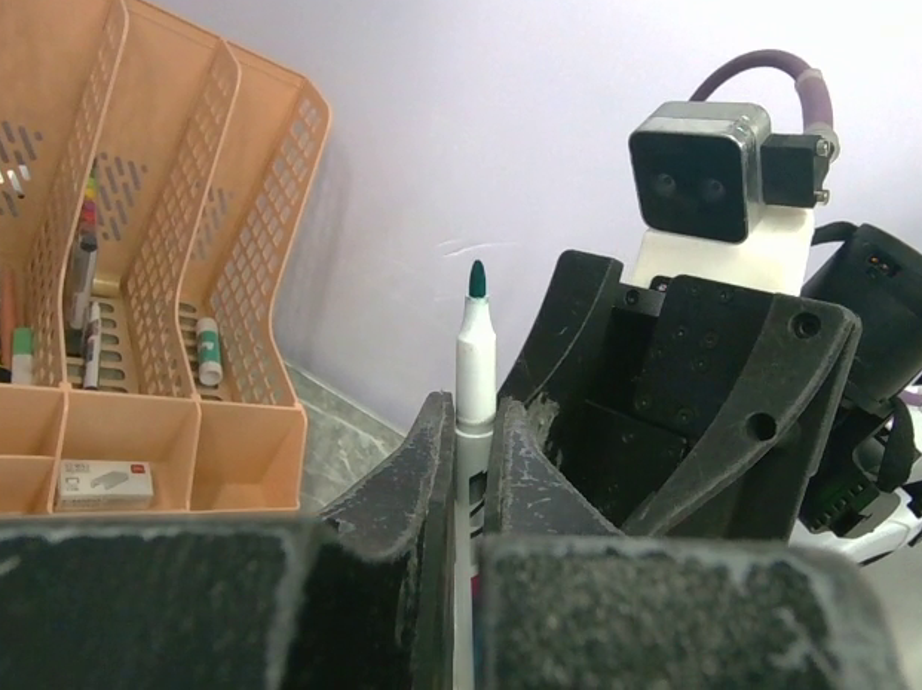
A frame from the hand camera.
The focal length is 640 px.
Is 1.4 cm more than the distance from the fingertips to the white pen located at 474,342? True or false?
false
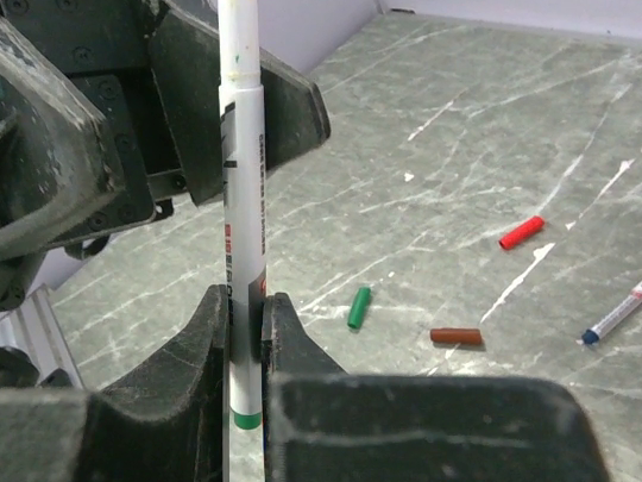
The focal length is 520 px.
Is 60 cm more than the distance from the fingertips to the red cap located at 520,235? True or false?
true
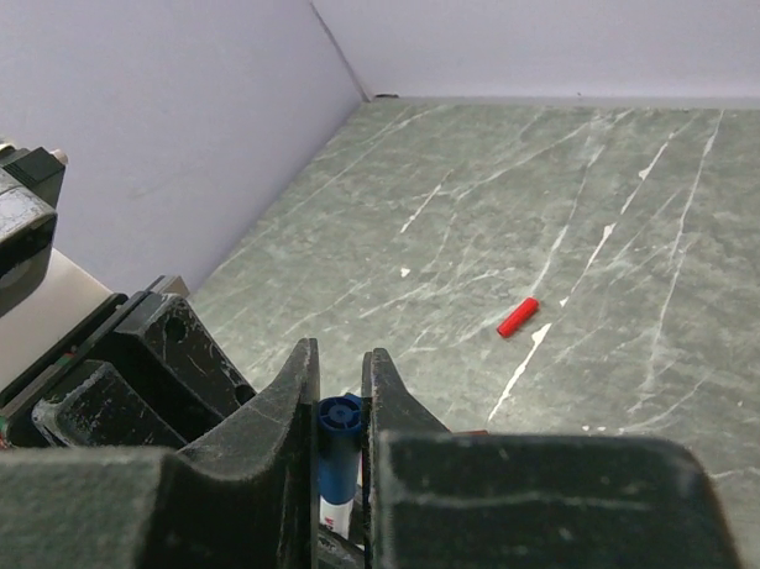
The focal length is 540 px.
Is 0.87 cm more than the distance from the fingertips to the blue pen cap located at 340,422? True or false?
false
